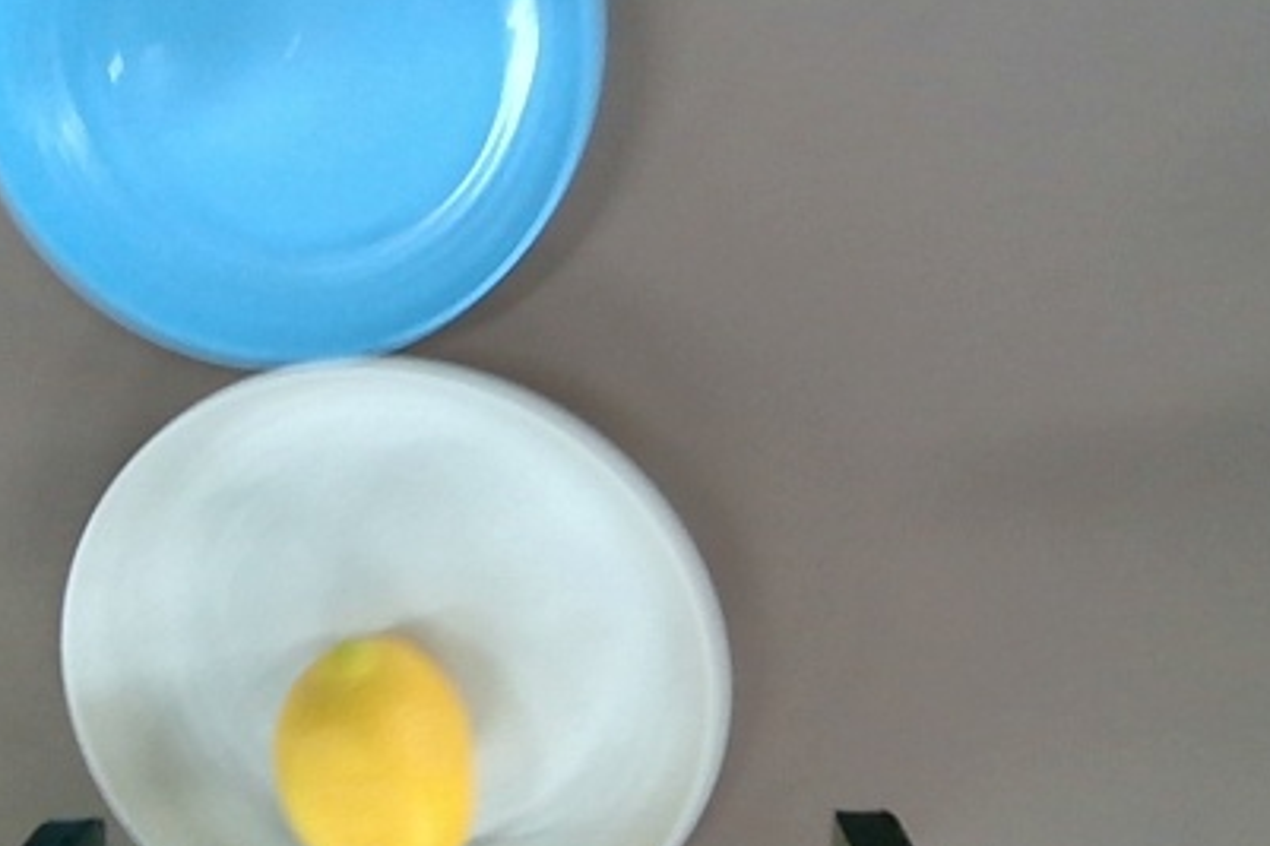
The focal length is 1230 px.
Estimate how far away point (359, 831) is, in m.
0.40
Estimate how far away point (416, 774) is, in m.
0.39
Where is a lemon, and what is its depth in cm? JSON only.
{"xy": [378, 762], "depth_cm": 39.3}
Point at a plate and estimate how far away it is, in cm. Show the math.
Position in the image: (517, 530)
Edges: (61, 668), (730, 668)
Span in the image = 730 - 61 = 669 px
Actual span ~ 22.4 cm
Distance = focal length * actual span / span in the image = 1230 * 22.4 / 669 = 41.2 cm
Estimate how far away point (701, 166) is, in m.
0.39
